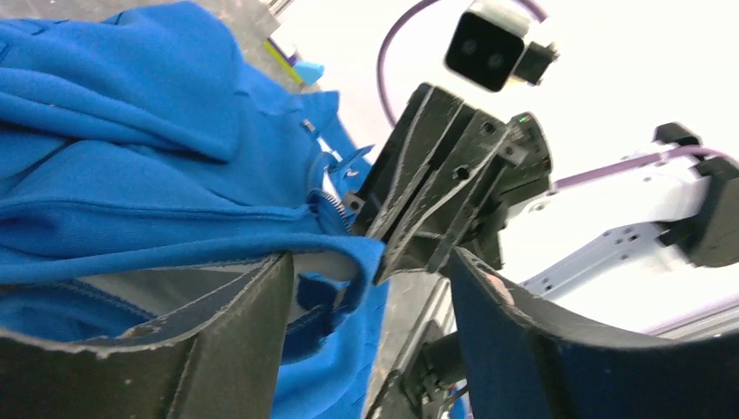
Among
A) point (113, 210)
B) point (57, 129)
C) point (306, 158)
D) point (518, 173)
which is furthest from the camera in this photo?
point (306, 158)

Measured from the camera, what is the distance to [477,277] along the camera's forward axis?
111 mm

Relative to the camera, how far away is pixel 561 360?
6.1 centimetres

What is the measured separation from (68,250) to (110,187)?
0.045 m

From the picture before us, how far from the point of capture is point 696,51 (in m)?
0.632

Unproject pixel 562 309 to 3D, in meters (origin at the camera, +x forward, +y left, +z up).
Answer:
(0.090, -0.045, -0.024)

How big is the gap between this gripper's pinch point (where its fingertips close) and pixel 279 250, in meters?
0.035

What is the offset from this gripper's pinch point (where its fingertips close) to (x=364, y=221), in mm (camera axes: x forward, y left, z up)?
(83, 5, 12)

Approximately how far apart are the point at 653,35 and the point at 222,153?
2.412 feet

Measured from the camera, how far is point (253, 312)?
0.100m

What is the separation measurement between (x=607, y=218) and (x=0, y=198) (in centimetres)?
43.0

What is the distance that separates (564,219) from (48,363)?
1.205 feet

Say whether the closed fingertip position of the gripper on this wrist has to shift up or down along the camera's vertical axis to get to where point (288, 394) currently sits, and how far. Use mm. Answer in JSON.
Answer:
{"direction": "down", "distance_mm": 108}

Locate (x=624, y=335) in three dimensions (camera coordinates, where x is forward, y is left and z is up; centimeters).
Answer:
(6.8, -4.5, -2.3)

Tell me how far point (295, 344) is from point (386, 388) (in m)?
0.308

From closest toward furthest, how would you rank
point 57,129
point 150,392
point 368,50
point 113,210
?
point 150,392, point 113,210, point 57,129, point 368,50

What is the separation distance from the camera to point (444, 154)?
21.1cm

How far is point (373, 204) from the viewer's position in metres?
0.231

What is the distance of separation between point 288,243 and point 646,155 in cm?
34.8

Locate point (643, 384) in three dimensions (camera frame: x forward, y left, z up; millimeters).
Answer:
(47, -34, -22)

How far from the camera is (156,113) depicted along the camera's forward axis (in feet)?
0.943

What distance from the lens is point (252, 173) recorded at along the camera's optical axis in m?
0.381

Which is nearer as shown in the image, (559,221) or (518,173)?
(518,173)

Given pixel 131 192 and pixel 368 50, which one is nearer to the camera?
pixel 131 192

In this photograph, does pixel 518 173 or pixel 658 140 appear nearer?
pixel 518 173

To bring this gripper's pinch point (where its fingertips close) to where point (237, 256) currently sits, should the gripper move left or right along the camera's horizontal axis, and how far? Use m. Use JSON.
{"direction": "left", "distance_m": 0.050}

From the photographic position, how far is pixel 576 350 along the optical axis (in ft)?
0.186
